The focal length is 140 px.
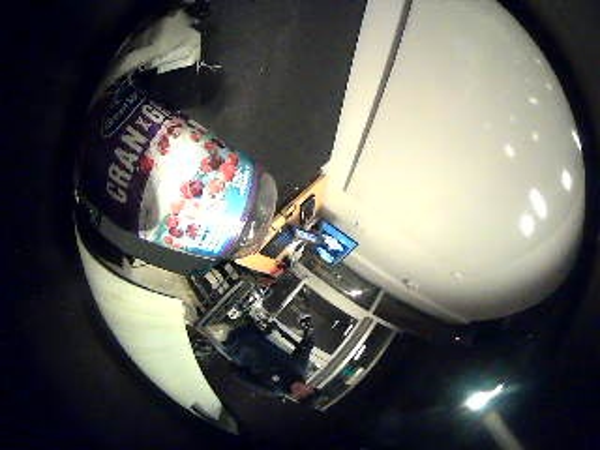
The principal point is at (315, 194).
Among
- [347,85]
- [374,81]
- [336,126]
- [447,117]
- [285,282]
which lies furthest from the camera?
[285,282]

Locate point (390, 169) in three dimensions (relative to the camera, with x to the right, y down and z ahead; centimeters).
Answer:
(32.3, -9.7, 68.2)

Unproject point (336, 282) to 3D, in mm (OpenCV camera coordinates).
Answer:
(233, 2282, 3087)

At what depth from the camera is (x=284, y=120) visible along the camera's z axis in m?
0.383

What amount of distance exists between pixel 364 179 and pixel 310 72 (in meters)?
0.625

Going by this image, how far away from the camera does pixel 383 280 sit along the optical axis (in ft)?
5.296

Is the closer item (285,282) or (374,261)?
(374,261)

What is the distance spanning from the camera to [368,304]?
247.4 centimetres

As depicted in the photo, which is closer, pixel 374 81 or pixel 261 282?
pixel 374 81

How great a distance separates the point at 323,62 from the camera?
0.358 metres

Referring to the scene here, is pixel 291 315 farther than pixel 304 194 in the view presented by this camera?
Yes

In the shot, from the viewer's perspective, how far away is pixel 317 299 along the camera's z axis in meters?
2.954

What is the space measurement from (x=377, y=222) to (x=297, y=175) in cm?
71.2

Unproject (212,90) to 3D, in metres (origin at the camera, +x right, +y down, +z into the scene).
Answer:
(-0.212, -0.182, 0.181)

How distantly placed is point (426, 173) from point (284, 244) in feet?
3.245

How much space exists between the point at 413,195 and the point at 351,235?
844 millimetres

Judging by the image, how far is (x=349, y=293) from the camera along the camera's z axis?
2801mm

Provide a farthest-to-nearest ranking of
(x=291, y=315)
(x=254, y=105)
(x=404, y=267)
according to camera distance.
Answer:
(x=291, y=315), (x=404, y=267), (x=254, y=105)

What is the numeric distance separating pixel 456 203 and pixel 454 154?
0.875 ft

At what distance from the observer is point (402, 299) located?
5.942ft

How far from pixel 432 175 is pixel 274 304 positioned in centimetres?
356.2

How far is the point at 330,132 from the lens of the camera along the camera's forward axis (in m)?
0.653

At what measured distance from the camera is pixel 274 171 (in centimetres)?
47.3
